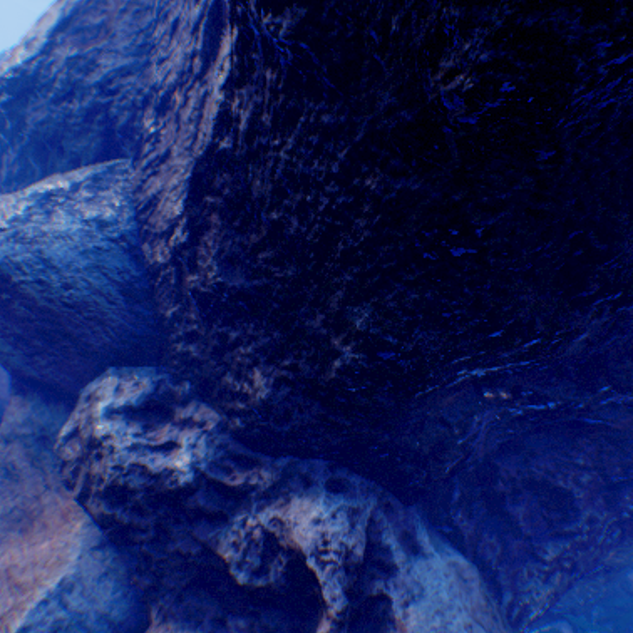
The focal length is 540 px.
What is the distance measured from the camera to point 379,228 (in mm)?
2497

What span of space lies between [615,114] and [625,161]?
0.30 meters

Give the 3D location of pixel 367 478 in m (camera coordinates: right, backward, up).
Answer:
(0.41, -4.16, -1.21)

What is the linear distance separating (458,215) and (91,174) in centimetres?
392

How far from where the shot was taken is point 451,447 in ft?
13.0

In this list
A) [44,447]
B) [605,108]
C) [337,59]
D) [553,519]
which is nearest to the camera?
[605,108]

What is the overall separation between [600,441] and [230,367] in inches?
118

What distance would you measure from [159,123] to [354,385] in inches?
118

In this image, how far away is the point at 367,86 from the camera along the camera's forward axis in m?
2.16

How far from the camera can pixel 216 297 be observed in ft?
12.3

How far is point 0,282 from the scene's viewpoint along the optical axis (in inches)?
186

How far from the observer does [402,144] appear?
7.20ft

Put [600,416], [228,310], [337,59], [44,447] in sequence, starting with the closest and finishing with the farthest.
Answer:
[337,59] < [228,310] < [600,416] < [44,447]

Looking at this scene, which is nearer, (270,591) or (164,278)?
(270,591)

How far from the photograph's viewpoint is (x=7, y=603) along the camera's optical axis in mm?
4241

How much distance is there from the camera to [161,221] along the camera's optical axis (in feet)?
14.5

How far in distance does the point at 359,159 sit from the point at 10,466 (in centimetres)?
473

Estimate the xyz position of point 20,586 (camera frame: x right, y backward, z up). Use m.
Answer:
(-2.18, -4.35, -1.99)

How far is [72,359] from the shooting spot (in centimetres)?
495

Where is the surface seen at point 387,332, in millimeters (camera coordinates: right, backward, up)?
(394, -2875, -77)

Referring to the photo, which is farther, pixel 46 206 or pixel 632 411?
pixel 46 206

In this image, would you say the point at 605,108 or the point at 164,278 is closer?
the point at 605,108

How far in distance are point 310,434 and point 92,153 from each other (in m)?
3.62
